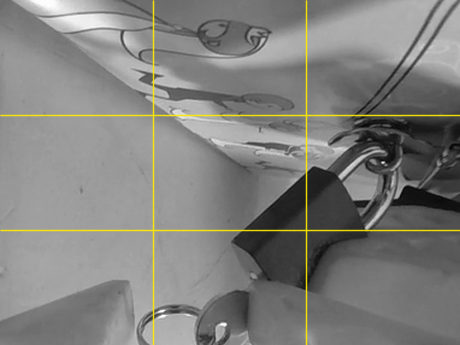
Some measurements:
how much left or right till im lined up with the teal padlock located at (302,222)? 2.3 centimetres right.
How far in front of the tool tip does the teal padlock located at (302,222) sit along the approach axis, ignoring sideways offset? 1.0 centimetres.
